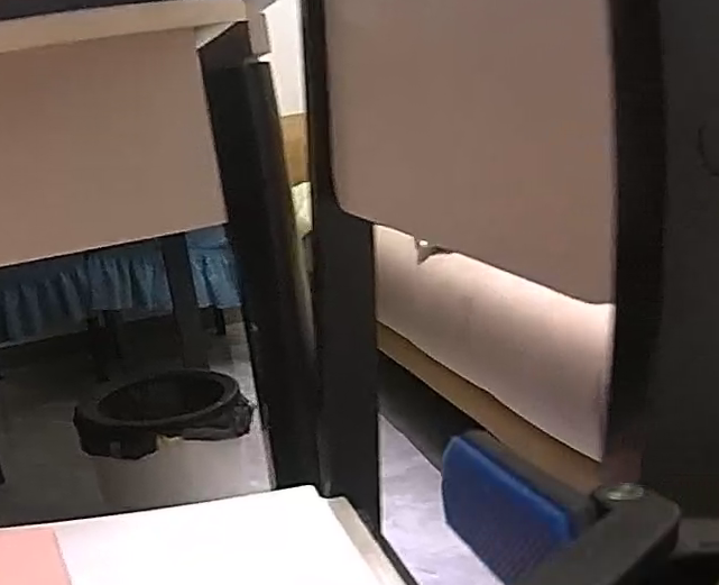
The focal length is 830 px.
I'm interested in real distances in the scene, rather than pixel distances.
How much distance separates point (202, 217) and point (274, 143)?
7.8 centimetres

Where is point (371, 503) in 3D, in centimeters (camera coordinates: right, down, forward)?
(1.1, 13.3, 52.3)

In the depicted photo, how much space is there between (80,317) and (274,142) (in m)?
1.364

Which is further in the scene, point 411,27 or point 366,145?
point 366,145

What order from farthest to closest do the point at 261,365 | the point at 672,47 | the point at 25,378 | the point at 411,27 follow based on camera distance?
the point at 25,378 → the point at 261,365 → the point at 411,27 → the point at 672,47

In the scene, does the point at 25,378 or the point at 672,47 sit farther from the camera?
the point at 25,378

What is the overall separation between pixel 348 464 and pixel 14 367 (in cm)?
170.4

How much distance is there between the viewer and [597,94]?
20.4 centimetres

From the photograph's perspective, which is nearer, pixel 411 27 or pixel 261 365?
pixel 411 27

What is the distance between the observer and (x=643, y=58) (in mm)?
181

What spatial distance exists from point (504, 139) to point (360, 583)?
0.816ft

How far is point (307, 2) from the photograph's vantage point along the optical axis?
18.18 inches

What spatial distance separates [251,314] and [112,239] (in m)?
0.124

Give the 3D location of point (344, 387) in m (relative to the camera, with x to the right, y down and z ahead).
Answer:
(-0.008, 0.057, 0.504)

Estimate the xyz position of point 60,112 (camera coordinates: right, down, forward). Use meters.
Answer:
(-0.205, -0.125, 0.545)

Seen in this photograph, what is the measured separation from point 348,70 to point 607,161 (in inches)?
9.87

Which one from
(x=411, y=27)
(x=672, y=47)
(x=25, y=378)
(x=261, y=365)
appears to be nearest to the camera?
(x=672, y=47)

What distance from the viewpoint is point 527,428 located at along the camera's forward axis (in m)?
1.061

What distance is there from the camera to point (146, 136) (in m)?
0.576

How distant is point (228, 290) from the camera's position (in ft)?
6.247

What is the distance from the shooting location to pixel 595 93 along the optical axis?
20.5cm

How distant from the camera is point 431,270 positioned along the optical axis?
1.269 meters

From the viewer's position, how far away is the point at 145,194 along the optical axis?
0.587 m
